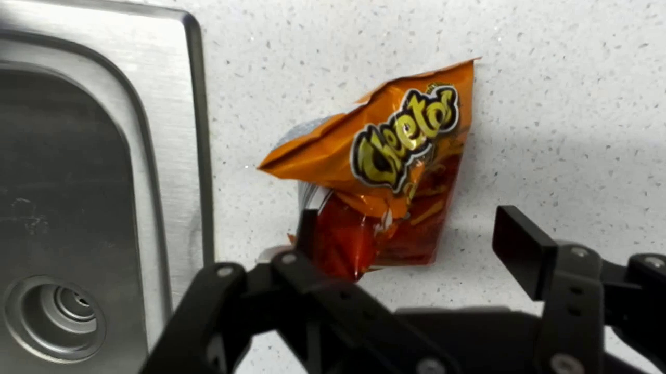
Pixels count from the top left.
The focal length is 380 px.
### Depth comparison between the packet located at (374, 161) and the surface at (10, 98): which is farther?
surface at (10, 98)

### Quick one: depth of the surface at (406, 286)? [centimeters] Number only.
24.7

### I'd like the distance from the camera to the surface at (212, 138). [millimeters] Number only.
219

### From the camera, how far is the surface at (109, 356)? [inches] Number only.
13.0

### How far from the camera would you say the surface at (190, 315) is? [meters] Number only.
0.093

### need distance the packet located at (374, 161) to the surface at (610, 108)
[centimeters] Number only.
14.3

